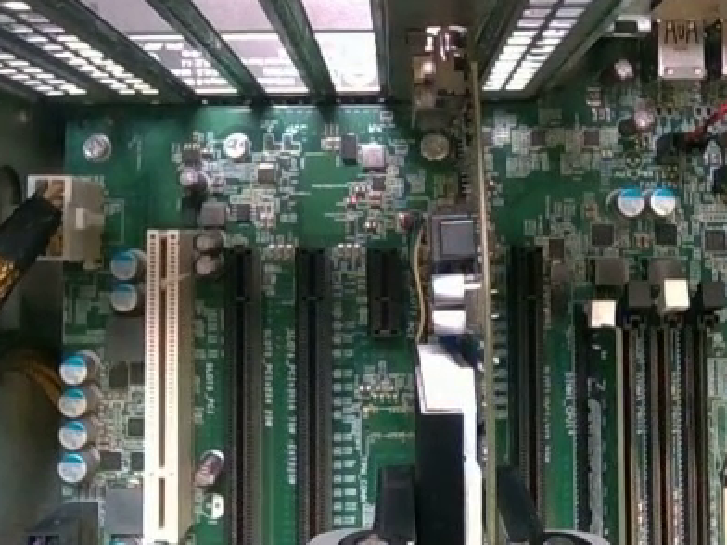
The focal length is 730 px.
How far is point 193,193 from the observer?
0.217 m

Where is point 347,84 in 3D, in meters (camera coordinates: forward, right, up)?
(0.195, -0.004, 0.051)

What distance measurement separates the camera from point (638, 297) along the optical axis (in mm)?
197

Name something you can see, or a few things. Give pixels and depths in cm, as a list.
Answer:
- motherboard [321, 208]: 21.6 cm
- gpu [453, 321]: 13.4 cm

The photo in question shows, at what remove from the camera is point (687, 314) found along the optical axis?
20.5 centimetres

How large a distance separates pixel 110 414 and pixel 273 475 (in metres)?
0.051

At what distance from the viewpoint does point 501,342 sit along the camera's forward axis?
0.698ft

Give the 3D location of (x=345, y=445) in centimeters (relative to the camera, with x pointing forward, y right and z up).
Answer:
(21.7, -0.5, -5.0)

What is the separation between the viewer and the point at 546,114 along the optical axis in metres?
0.212

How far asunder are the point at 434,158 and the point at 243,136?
0.057 meters

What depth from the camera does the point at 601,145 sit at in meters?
0.212

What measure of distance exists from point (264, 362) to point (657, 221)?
123mm

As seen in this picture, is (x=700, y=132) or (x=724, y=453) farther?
(x=724, y=453)

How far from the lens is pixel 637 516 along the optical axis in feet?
0.698

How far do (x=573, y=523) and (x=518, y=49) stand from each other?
137mm

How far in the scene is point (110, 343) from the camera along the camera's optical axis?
217 mm

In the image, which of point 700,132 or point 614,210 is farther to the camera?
point 614,210
